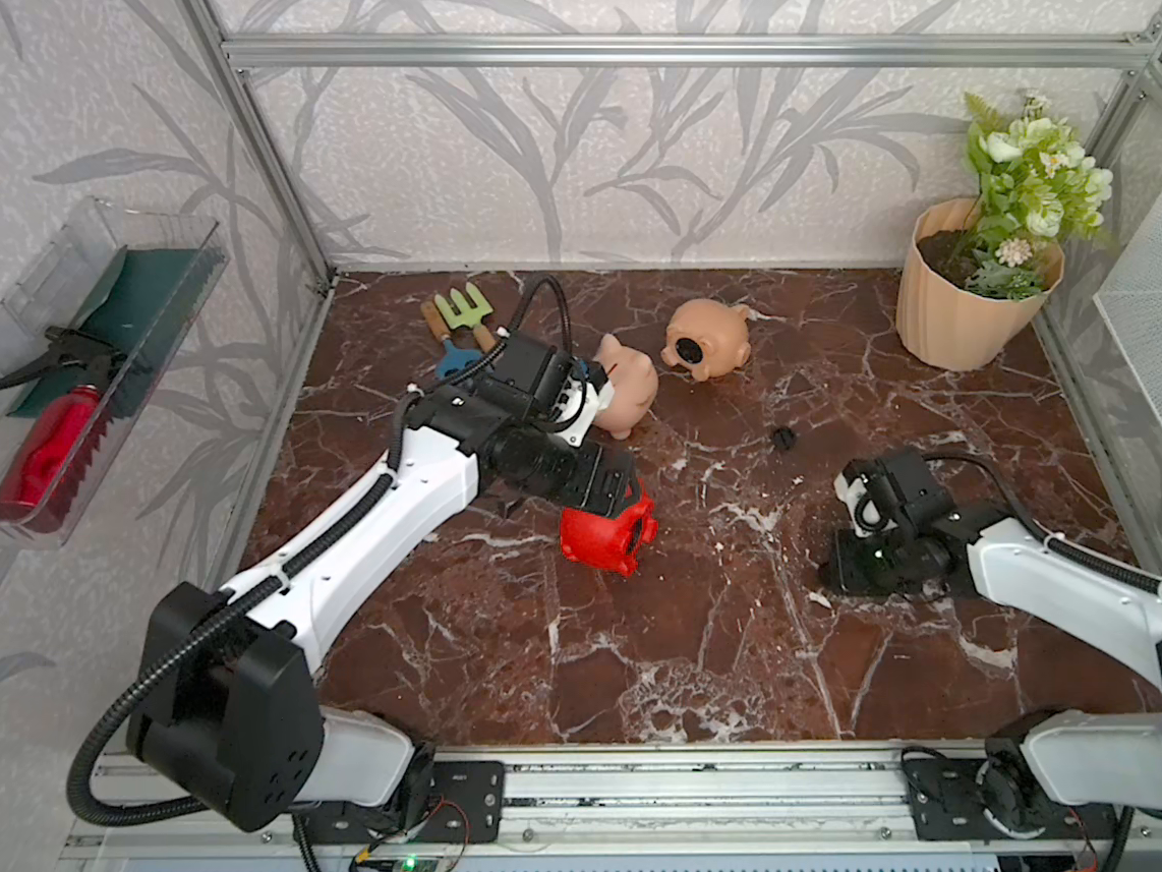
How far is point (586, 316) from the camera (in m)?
1.172
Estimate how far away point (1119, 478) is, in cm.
104.2
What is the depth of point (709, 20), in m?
0.957
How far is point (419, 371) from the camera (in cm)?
110.4
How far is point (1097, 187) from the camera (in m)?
0.939
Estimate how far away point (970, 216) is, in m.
1.031
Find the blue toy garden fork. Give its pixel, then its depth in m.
(464, 364), 1.089 m
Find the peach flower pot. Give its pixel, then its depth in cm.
(939, 318), 99.5 cm
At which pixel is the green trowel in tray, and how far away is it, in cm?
(133, 310), 75.7 cm
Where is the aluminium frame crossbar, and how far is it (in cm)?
(1066, 50), 95.2 cm
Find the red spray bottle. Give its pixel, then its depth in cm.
(45, 474), 58.0 cm
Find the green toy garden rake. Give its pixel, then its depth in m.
(476, 310), 1.158 m
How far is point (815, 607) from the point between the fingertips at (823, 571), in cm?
4.3
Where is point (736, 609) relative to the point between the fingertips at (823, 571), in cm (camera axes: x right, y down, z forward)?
-10.6, 4.0, -1.7
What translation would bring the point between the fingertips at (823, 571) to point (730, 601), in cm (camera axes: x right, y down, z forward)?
-11.3, 3.2, -1.2
